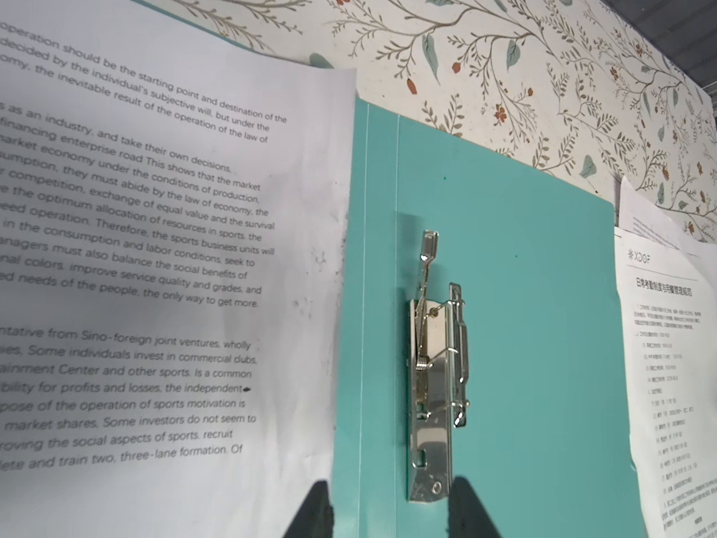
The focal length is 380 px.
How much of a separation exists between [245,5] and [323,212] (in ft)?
0.36

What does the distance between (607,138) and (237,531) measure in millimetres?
427

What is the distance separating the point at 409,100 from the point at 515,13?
16.6cm

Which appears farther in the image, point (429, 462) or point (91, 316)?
point (429, 462)

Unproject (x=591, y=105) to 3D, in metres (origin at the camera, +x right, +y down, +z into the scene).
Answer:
(0.231, -0.150, 0.361)

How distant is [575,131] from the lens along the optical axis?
0.34m

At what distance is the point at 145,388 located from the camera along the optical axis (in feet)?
0.48

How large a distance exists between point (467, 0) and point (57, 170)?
0.29 m

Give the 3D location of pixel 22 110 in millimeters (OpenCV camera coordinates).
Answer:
(-118, -52, 147)

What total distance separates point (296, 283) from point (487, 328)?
0.426ft

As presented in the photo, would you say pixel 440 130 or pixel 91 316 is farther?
pixel 440 130

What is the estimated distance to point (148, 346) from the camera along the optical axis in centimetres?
15.0

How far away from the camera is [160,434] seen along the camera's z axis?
14.6 centimetres

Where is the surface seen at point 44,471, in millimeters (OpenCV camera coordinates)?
(-101, 62, 129)

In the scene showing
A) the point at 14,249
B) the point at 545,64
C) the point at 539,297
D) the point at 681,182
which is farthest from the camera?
the point at 681,182

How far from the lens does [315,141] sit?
0.605 ft

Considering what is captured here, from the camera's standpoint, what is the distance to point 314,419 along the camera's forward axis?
16.2 cm

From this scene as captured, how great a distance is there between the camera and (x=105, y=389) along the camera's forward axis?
141 millimetres

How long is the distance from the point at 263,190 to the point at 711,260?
56.1 centimetres

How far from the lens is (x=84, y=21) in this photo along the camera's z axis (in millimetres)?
161

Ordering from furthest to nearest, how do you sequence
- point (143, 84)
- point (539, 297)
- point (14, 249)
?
point (539, 297) > point (143, 84) > point (14, 249)

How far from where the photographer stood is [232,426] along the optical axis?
156 mm
